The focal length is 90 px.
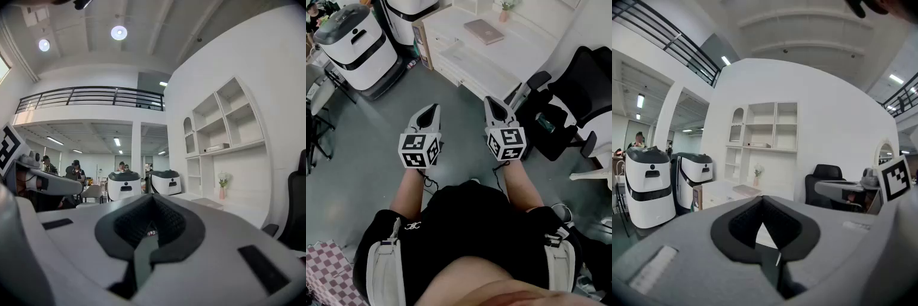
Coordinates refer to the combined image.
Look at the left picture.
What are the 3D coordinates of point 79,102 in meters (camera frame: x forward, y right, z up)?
(2.129, -2.287, 1.557)

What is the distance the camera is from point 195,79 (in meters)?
1.29

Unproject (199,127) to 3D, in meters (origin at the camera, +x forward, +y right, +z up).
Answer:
(1.116, 0.628, 0.343)

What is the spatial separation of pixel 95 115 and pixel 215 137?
265.5 cm

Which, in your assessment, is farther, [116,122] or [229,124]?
[116,122]

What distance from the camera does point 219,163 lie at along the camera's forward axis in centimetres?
99.7

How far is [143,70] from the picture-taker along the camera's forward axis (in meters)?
2.97

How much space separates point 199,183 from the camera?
4.240 ft

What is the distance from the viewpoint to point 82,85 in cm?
225.5

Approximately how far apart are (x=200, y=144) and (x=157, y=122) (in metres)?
1.72

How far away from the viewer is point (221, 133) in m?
0.97

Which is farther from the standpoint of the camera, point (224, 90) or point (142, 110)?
point (142, 110)

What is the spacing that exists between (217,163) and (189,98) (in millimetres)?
1307

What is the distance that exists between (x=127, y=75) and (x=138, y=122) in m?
2.44

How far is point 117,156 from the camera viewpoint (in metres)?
5.51

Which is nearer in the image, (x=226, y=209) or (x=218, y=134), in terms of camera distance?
(x=226, y=209)

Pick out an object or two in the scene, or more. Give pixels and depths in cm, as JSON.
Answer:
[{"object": "desk", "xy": [226, 206], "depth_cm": 59.2}]

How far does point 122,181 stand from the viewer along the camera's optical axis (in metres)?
1.27
